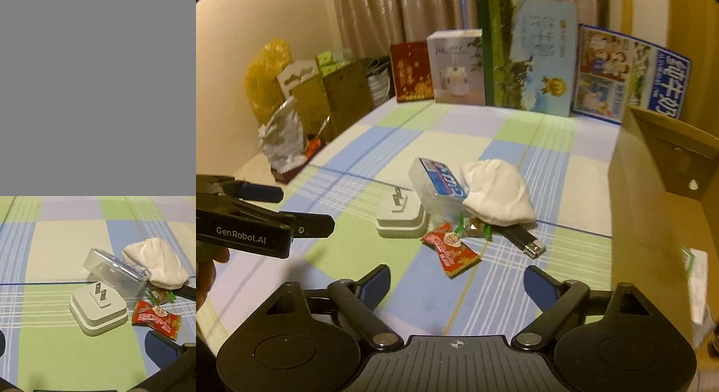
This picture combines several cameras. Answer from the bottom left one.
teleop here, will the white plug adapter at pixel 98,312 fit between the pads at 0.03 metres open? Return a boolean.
False
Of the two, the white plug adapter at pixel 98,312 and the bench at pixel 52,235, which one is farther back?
The bench.
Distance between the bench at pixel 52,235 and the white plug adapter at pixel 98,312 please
20.8 centimetres.
